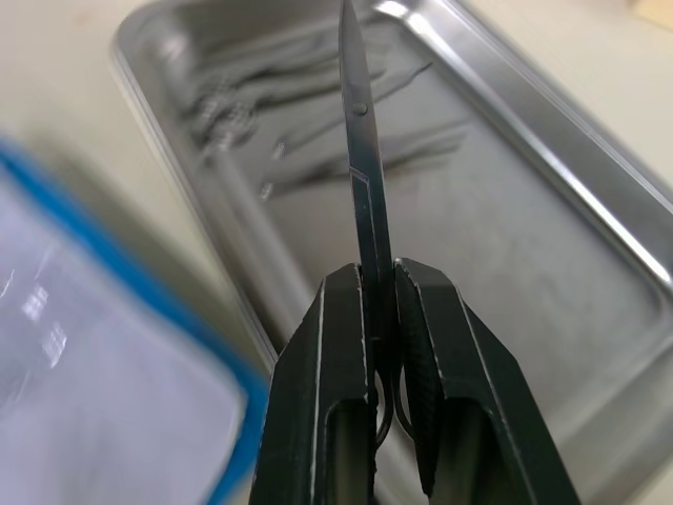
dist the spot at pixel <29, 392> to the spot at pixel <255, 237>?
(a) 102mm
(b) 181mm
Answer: a
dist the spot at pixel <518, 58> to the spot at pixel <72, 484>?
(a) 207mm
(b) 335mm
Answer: b
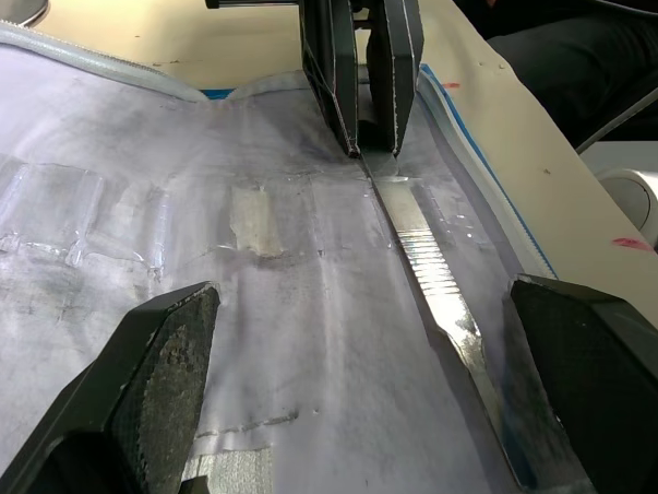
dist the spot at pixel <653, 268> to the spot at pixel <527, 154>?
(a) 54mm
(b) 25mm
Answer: a
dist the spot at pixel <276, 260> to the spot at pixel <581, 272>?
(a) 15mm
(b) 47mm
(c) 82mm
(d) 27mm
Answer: c
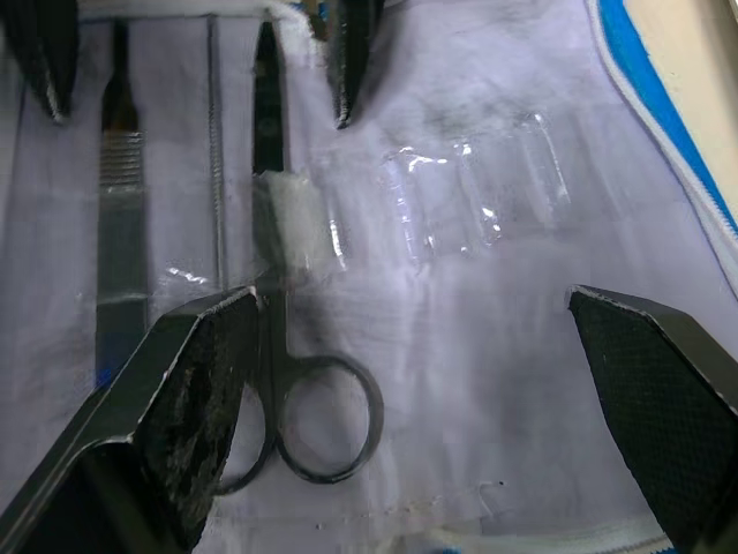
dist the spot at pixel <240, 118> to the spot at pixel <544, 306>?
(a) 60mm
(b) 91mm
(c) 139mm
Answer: b
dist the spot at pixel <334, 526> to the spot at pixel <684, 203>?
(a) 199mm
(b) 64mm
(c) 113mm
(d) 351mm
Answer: c
